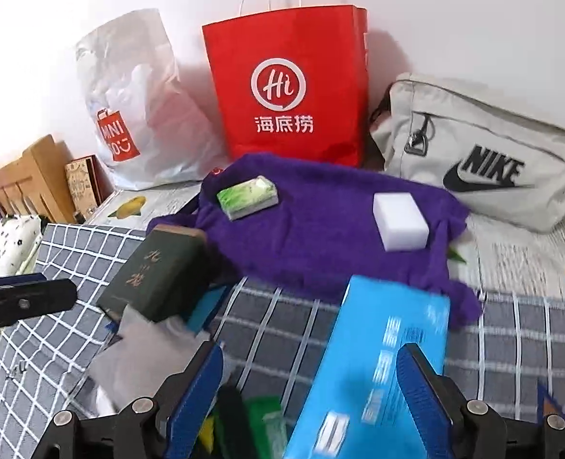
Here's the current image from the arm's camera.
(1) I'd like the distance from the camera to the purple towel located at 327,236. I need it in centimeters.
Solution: 35.7 centimeters.
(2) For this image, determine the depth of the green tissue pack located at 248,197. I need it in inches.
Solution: 15.7 inches.
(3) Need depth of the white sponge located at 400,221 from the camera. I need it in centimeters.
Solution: 32.0 centimeters.
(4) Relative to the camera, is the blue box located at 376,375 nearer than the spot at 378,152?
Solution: Yep.
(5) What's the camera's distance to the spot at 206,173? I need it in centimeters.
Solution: 51.5 centimeters.
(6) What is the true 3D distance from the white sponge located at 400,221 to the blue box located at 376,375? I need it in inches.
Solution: 7.8 inches.
